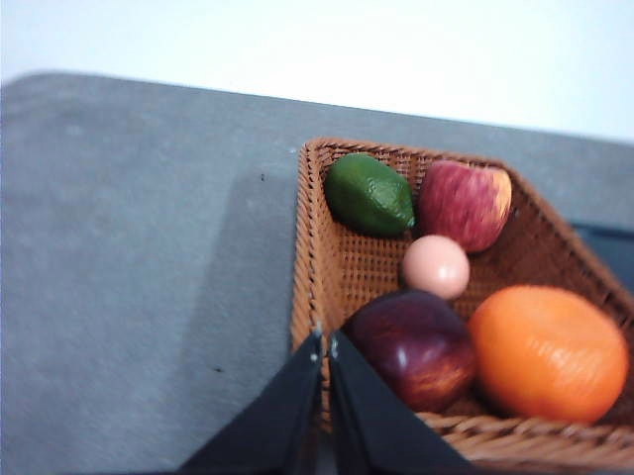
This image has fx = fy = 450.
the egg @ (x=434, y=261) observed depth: 0.292 meters.
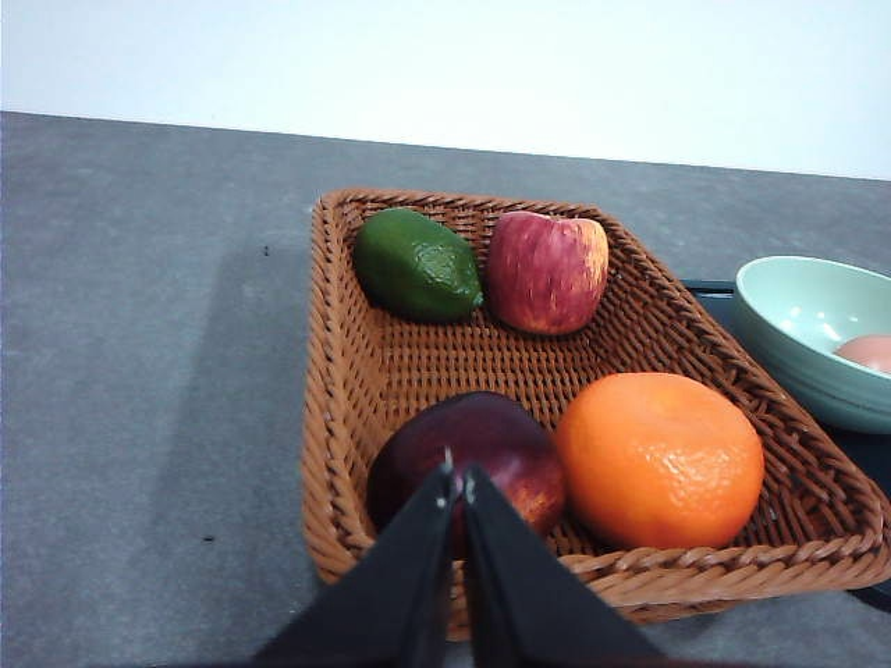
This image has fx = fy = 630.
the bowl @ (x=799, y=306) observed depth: 0.413 meters.
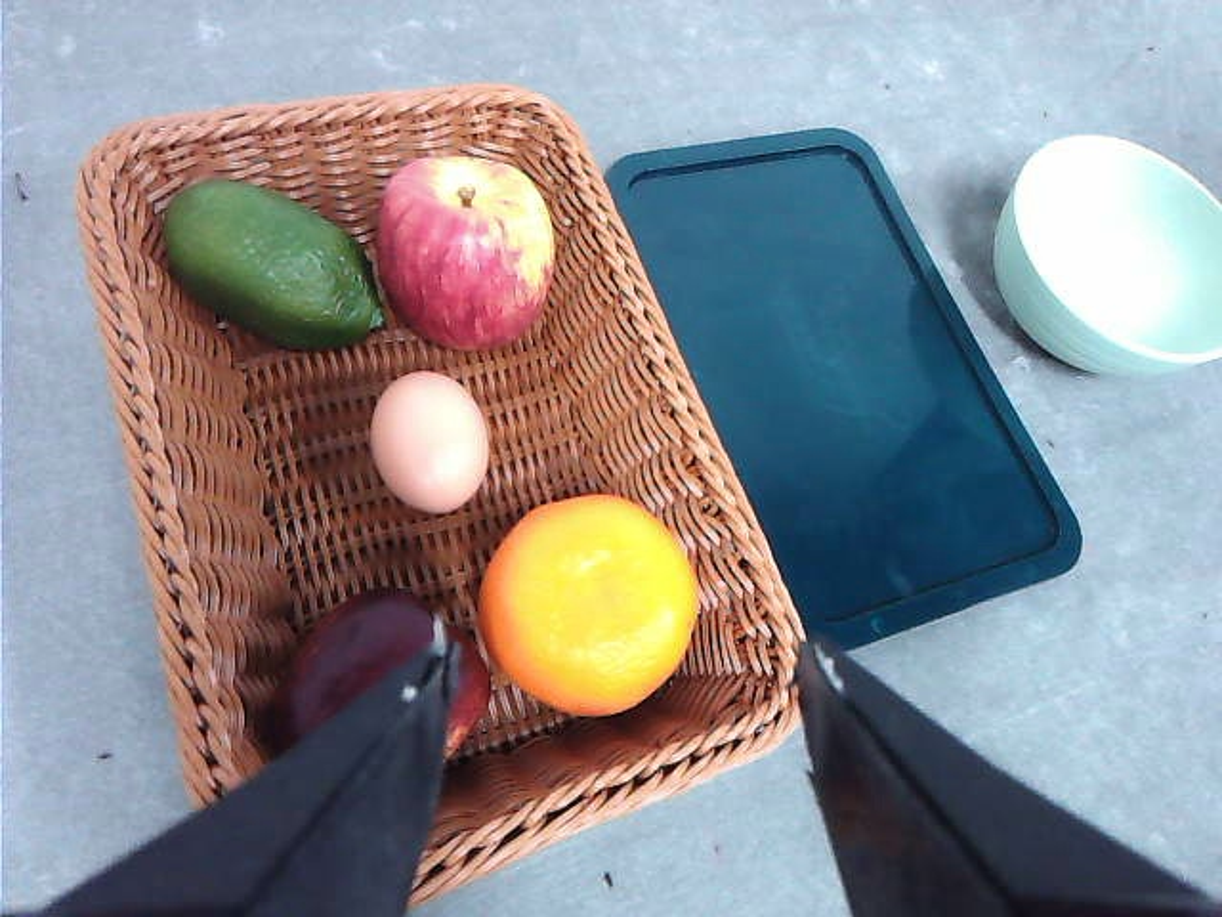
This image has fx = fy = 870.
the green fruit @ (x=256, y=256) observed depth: 0.322 meters.
